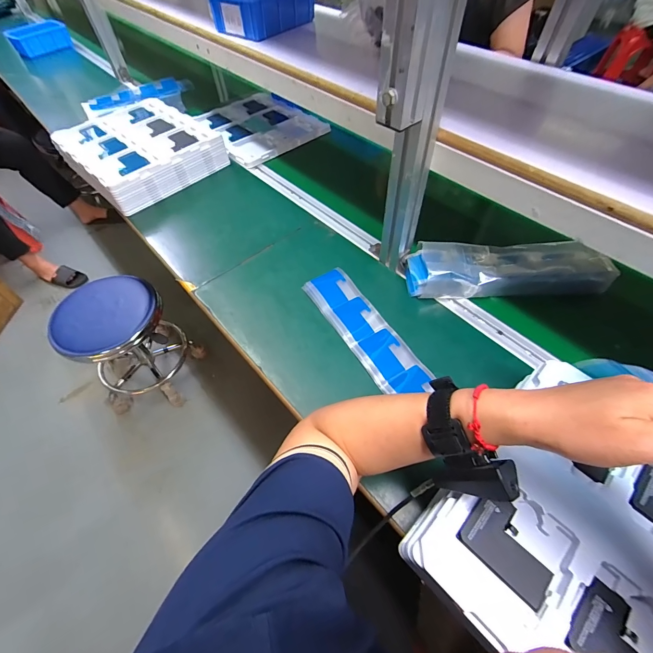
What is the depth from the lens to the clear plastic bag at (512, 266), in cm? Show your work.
Edge pixels: (404, 270), (618, 270)
Physical size across the view ~ 36.3 cm
Apparent size = 618 - 404 = 214 px
Focal length ~ 330 px
Depth = focal length * physical size / apparent size = 330 * 36.3 / 214 = 56.0 cm
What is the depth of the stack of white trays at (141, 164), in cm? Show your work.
Edge pixels: (50, 134), (230, 163)
Physical size across the view ~ 43.9 cm
Apparent size = sqrt((230 - 50)**2 + (163 - 134)**2) = 182 px
Depth = focal length * physical size / apparent size = 330 * 43.9 / 182 = 79.6 cm
